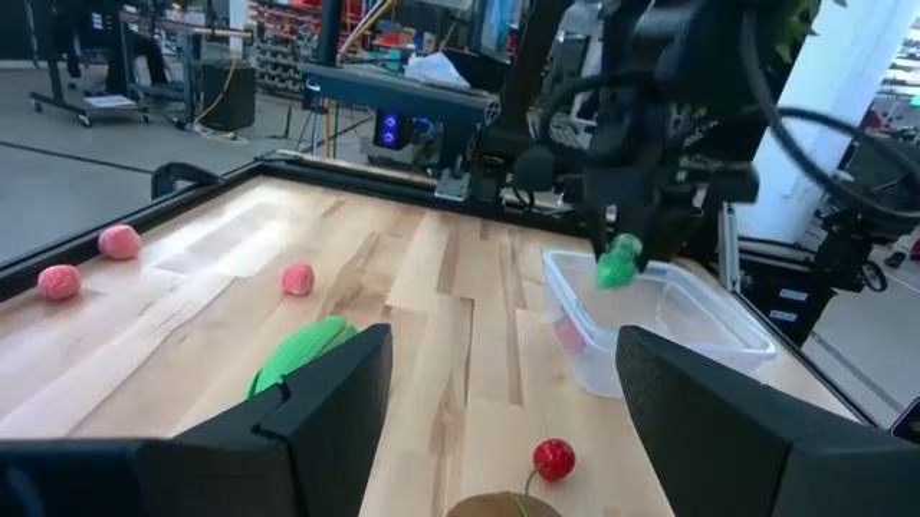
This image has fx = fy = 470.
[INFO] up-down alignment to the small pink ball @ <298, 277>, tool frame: 10.7 cm down.
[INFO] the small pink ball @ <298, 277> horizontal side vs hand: Left.
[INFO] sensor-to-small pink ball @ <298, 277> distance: 43.8 cm.
